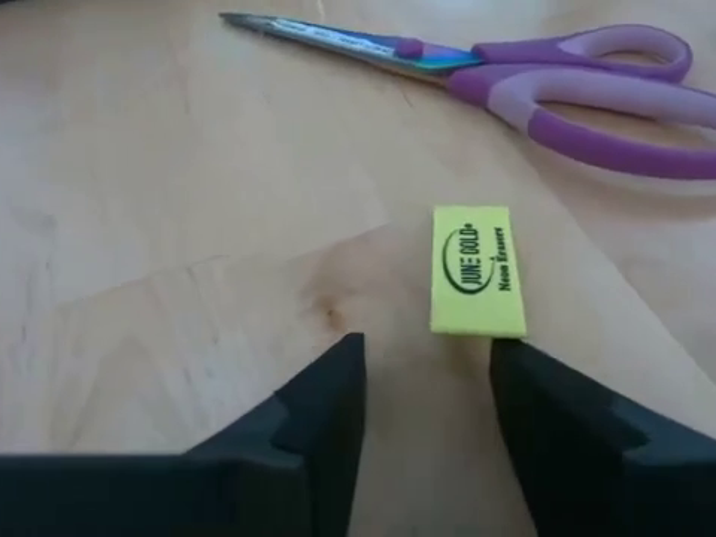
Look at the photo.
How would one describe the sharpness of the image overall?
The image is somewhat soft, although the larger printed lettering remains legible.
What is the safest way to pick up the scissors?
Grasp them by the handles
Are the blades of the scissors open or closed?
Closed
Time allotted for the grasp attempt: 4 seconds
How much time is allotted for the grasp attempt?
The grasp attempt is allotted 4 seconds.
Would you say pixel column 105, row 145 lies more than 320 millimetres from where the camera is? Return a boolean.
false
